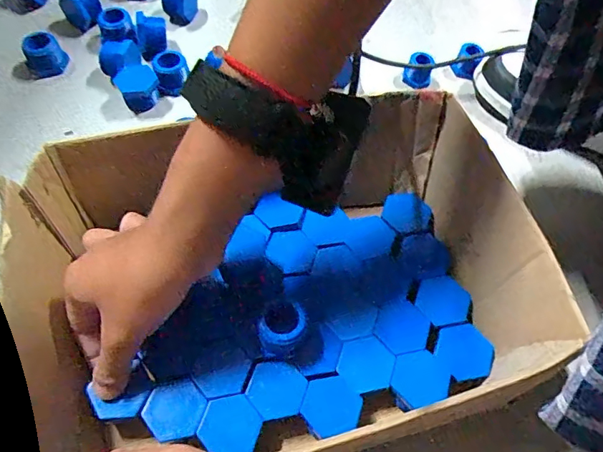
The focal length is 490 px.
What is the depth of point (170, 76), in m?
0.45
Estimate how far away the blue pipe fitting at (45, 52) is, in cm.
47.1
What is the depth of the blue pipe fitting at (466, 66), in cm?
51.1
